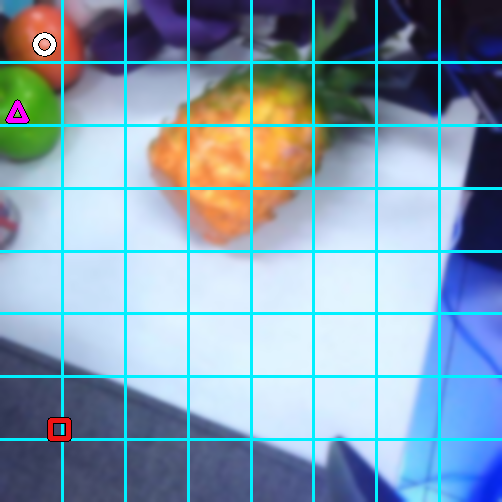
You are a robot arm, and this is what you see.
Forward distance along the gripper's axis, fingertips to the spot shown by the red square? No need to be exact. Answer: 154 mm
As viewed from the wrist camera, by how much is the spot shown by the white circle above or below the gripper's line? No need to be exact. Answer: up: 34 mm
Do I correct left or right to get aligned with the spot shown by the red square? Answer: left
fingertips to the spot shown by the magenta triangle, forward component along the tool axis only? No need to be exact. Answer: 353 mm
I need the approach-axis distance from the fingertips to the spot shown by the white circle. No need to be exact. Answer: 412 mm
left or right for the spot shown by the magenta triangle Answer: left
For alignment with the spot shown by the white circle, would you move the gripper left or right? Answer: left
